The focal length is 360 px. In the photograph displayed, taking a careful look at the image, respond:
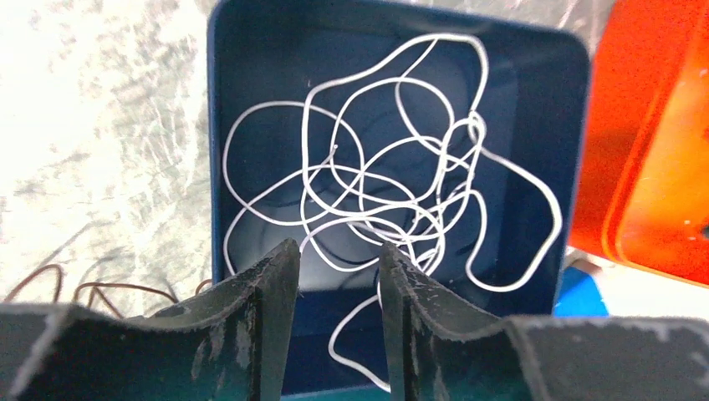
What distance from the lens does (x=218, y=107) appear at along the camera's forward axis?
0.166 meters

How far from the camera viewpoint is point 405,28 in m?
0.186

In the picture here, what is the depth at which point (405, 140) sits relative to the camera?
0.221 meters

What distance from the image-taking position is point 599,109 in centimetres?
23.4

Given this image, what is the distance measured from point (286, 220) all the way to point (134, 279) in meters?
0.090

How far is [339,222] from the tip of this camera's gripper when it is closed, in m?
0.066

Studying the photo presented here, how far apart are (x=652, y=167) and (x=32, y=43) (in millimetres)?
403

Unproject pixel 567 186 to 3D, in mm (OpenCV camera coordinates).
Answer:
(117, -9, 197)

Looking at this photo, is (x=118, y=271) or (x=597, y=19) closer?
(x=118, y=271)

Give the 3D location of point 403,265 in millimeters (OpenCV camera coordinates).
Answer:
(15, 19, 110)

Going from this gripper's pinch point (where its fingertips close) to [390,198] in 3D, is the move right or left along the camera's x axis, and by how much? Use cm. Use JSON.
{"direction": "right", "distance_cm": 2.9}

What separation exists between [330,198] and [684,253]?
0.976 feet

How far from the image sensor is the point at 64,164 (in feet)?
0.595

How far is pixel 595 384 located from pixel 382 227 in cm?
19.8

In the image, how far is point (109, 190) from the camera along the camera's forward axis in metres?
0.189

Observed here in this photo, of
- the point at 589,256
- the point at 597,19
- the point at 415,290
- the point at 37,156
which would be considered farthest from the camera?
the point at 589,256

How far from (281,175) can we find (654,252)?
298 mm

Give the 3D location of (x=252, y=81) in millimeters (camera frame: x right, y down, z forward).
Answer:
(-55, -65, 194)

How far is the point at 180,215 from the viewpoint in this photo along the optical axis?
20.0 cm

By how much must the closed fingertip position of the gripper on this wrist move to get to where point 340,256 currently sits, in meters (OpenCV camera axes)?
(-0.002, 0.016, 0.076)

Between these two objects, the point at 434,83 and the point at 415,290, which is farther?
the point at 434,83

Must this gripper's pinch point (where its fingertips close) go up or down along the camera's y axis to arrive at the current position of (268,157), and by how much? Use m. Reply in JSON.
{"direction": "up", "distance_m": 0.043}

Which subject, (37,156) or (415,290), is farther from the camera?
(37,156)

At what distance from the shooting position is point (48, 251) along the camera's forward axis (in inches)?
7.35

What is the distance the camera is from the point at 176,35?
183 millimetres

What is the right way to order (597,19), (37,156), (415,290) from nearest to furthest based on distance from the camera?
(415,290), (37,156), (597,19)

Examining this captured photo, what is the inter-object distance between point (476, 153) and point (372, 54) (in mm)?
87
